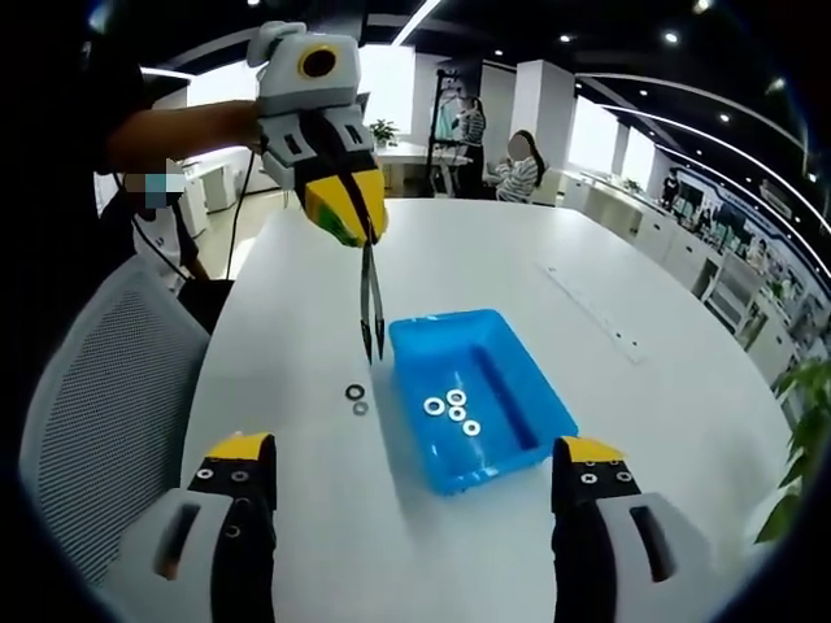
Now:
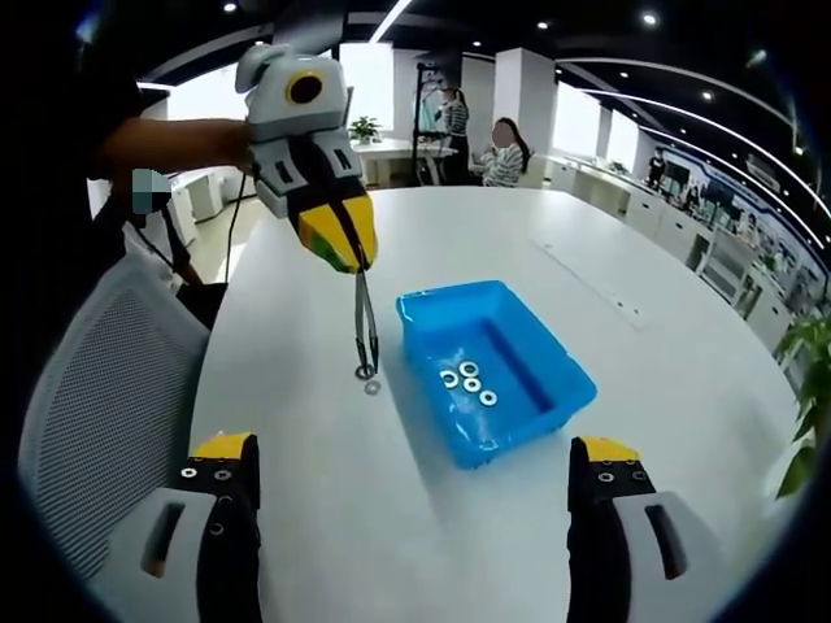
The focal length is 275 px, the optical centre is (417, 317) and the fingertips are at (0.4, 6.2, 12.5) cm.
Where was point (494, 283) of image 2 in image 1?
[487, 312]
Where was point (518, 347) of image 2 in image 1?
[507, 377]
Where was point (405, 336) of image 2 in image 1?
[395, 360]
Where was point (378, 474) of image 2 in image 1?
[359, 494]
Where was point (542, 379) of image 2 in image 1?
[527, 413]
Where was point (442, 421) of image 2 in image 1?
[423, 448]
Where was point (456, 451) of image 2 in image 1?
[435, 479]
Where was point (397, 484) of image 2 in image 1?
[377, 506]
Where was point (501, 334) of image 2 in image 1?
[492, 363]
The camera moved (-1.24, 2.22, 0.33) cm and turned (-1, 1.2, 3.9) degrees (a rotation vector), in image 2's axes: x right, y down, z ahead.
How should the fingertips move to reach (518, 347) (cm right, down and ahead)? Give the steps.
Match in image 1: (507, 377)
Lens distortion: too large to triangulate
Estimated depth ≈ 27.1 cm
Right of the camera ≈ 10.6 cm
Down from the camera ≈ 3.1 cm
Offset = (right, down, depth) − fingertips = (10.6, 3.1, 27.1) − (0.4, 6.2, 12.5) = (10.2, -3.1, 14.6) cm
Between the fingers? no
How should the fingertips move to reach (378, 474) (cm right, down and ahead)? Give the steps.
Match in image 1: (359, 494)
Lens distortion: too large to triangulate
Estimated depth ≈ 18.2 cm
Right of the camera ≈ -2.9 cm
Down from the camera ≈ 11.9 cm
Offset = (right, down, depth) − fingertips = (-2.9, 11.9, 18.2) − (0.4, 6.2, 12.5) = (-3.3, 5.7, 5.7) cm
Between the fingers? no
